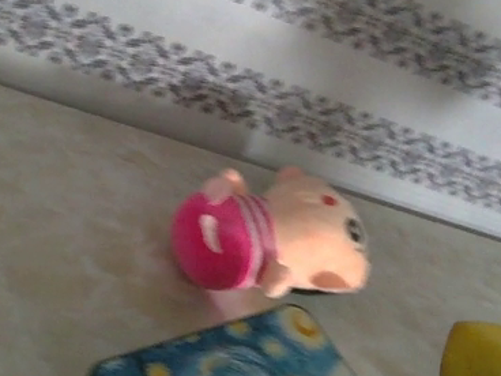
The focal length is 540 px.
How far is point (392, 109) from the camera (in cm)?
62.7
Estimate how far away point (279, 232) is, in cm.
44.7
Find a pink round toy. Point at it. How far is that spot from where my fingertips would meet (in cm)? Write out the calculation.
Where the fingertips would meet: pixel (176, 345), depth ≈ 9.4 cm
Pink round toy: pixel (282, 240), depth ≈ 44.4 cm
Ahead = object depth - fingertip depth = 44.4 - 9.4 = 35.0 cm
Right of the fingertips ≈ 9.1 cm
Down from the fingertips ≈ 4.0 cm
Total distance = sqrt(ahead^2 + right^2 + down^2) = sqrt(35.0^2 + 9.1^2 + 4.0^2) = 36.4 cm
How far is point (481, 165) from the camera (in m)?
0.68
